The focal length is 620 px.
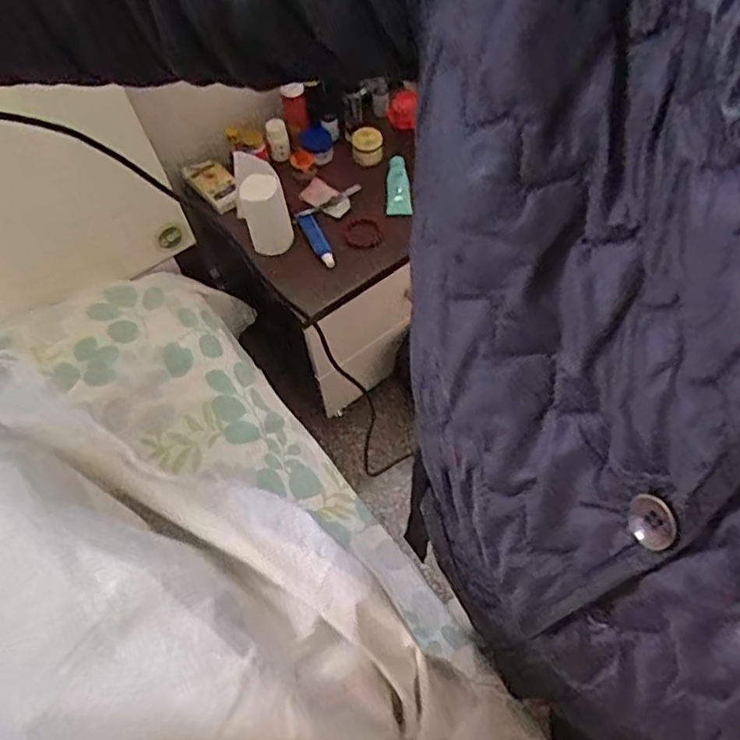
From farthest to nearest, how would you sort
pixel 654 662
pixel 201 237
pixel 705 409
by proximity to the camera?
pixel 201 237 > pixel 654 662 > pixel 705 409

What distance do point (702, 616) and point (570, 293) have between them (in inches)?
4.30

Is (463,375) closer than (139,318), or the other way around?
(463,375)

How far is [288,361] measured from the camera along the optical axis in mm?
1334

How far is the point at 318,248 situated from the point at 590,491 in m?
0.91

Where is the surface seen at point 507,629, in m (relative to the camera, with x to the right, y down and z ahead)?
(0.083, 0.157, 0.373)

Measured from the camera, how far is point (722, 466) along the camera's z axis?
0.535ft

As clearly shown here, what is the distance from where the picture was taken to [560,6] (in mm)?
172

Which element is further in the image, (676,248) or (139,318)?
(139,318)

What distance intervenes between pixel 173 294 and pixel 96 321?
0.390ft

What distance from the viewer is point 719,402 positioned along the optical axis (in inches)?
6.28

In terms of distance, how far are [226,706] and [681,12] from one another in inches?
12.48

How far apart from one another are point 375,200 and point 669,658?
39.71 inches

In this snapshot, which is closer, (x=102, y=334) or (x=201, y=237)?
(x=102, y=334)

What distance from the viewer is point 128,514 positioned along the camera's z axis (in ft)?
1.22

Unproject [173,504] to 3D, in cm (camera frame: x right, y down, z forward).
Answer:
(-13.0, 8.9, 40.9)

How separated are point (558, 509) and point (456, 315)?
0.08 metres

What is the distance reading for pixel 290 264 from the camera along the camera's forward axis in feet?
3.51

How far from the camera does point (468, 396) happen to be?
0.760ft

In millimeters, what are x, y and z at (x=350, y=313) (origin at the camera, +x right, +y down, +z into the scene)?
(-33, -99, 1082)

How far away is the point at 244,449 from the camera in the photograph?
0.81m

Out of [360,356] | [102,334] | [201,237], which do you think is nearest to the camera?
[102,334]

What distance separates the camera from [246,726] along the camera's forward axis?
11.52 inches
